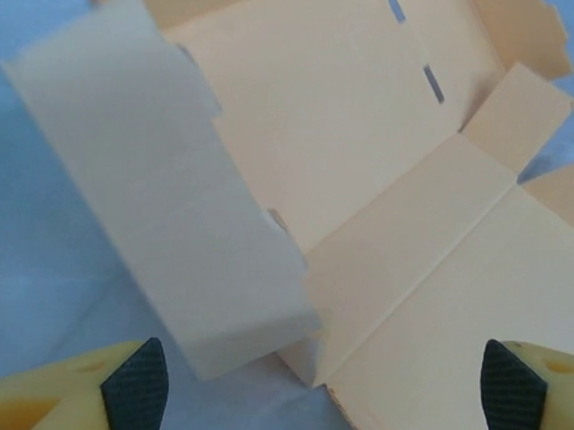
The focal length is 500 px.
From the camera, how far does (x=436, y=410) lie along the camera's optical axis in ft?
0.56

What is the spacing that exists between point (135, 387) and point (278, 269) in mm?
54

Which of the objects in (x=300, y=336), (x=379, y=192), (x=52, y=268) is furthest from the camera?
(x=379, y=192)

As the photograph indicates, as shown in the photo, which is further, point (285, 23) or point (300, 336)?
point (285, 23)

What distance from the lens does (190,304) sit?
130 millimetres

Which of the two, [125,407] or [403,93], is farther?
[403,93]

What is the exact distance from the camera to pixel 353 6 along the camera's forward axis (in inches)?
8.60

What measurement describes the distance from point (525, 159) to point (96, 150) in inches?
7.86

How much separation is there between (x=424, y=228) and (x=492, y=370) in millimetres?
129

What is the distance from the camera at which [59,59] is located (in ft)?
0.37

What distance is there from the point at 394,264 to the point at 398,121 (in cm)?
7.0

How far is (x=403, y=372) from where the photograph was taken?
0.18m

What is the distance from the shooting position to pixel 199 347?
133mm

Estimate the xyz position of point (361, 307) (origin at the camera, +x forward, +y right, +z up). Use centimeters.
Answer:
(19.0, 2.9, -3.5)

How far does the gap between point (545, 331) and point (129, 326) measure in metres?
0.16

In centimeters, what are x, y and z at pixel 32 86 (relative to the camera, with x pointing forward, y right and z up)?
(11.4, -5.8, 2.9)

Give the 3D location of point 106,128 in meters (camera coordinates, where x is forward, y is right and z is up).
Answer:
(0.118, -0.042, 0.020)

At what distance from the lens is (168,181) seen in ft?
0.40

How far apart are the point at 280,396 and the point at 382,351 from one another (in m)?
0.04

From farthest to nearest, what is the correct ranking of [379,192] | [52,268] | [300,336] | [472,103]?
[472,103] → [379,192] → [52,268] → [300,336]

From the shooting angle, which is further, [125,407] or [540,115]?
[540,115]

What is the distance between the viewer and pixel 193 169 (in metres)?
0.12

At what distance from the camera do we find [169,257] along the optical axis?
126 millimetres
